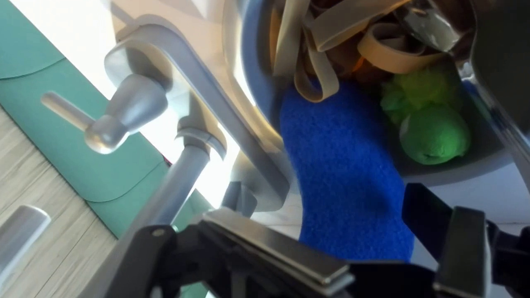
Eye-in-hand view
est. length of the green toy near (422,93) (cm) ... 5.1
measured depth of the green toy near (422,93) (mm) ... 162
